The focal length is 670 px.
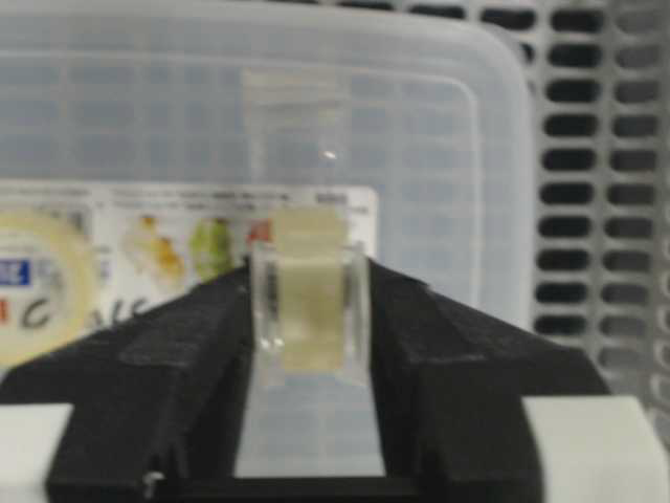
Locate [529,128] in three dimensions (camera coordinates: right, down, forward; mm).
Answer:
(61, -35, 198)

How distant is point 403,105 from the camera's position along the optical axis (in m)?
0.196

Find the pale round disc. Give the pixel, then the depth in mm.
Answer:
[43,278], 189 mm

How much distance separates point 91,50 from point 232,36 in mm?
40

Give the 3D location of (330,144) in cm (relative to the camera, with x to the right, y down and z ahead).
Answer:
(0.2, -3.0, 19.4)

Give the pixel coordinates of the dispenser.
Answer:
[309,304]

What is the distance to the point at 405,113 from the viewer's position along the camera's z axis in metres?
0.196

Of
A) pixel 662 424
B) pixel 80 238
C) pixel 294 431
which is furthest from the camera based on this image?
pixel 662 424

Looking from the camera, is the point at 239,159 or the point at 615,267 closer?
the point at 239,159

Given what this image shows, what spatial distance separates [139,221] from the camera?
19.1 centimetres

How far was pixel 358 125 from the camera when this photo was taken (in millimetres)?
195

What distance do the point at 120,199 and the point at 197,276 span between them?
3.1cm

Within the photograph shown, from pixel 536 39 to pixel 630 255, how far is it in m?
0.100

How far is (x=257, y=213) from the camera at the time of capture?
194 mm

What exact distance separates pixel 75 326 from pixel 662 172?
0.750 ft

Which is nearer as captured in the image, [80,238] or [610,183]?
[80,238]

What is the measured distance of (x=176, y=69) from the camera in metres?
0.189

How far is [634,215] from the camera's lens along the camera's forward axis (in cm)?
28.1

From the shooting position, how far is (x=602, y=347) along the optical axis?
0.291 meters
